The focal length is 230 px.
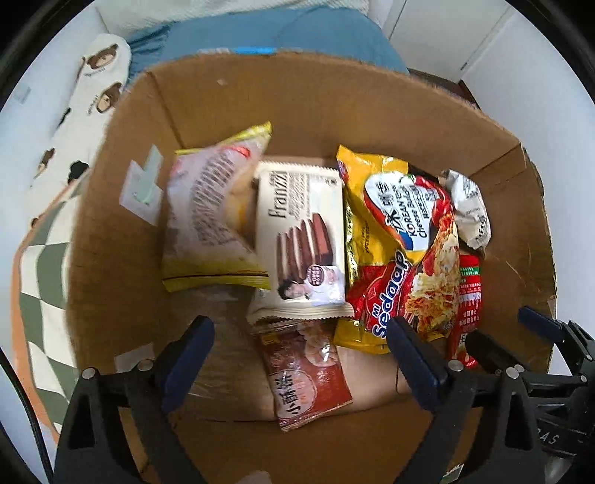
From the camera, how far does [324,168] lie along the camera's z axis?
0.167m

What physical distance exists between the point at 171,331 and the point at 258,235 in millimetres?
103

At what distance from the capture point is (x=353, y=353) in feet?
0.551

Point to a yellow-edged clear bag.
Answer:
(208,216)

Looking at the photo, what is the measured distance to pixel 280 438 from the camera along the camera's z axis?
0.130 m

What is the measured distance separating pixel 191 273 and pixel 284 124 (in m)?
0.122

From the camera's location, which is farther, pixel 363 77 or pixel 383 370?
pixel 383 370

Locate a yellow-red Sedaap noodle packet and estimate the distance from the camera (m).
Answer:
(402, 260), 0.147 m

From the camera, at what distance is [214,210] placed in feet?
0.417

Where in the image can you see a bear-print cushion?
[93, 86]

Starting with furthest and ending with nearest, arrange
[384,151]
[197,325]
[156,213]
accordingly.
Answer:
[384,151] > [156,213] > [197,325]

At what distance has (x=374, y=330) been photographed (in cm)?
15.0

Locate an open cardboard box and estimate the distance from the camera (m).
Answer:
(111, 242), 0.092 m

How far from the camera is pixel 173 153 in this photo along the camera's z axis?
0.149 m

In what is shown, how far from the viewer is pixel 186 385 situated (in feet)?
0.238

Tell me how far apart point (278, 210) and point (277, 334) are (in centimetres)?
8.5

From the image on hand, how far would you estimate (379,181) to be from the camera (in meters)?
0.171

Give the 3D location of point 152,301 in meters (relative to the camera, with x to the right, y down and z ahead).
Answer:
(-0.101, 0.033, 0.133)

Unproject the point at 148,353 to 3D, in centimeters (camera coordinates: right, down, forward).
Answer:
(-10.1, 6.7, 11.9)

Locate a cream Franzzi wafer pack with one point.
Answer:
(301, 238)

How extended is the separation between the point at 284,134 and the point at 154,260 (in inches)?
5.25

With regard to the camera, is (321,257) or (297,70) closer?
(297,70)

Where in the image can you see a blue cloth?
(260, 33)
